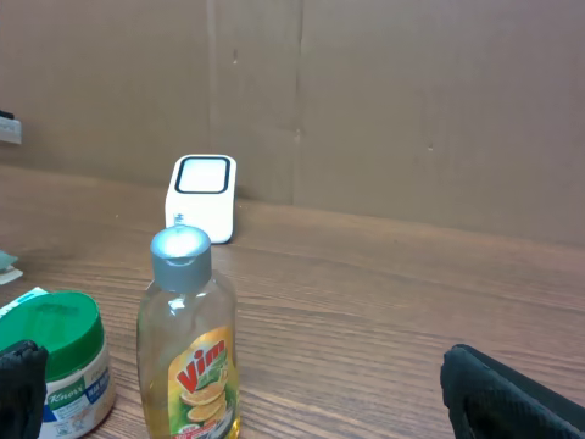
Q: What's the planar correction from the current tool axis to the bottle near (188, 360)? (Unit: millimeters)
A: 35 to the left and 86 down
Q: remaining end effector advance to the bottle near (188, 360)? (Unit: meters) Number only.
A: 0.088
